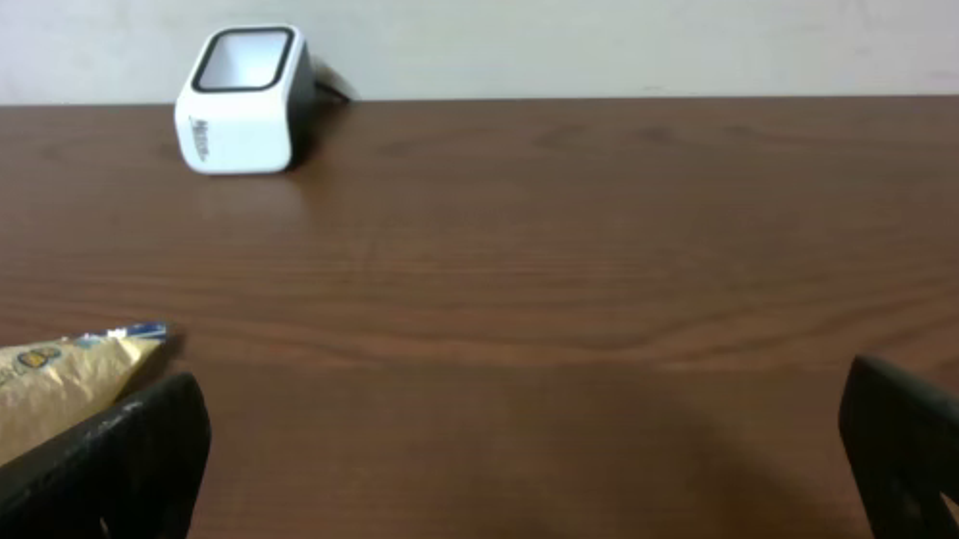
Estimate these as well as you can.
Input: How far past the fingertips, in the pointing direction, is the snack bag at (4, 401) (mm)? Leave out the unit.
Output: 123
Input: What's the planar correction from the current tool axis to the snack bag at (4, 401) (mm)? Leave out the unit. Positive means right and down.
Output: (-209, 112)
